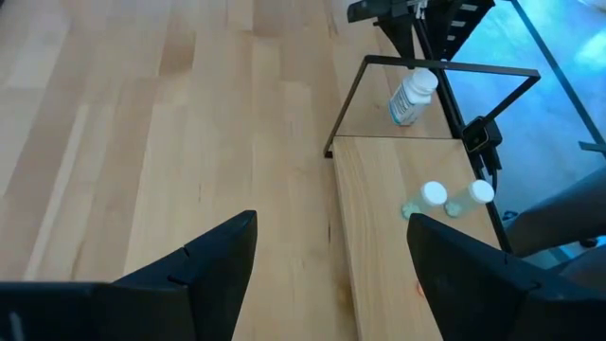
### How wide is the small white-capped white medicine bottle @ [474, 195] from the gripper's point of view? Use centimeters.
Maybe 2.6 centimeters.

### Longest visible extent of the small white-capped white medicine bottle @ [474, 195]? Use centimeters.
Approximately 6.4 centimeters.

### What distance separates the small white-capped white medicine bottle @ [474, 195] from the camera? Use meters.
I'd estimate 0.336 meters.

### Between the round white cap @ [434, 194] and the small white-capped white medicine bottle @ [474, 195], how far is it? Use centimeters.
Close to 5.2 centimeters.

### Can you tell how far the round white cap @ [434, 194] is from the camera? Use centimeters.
Around 32.3 centimeters.

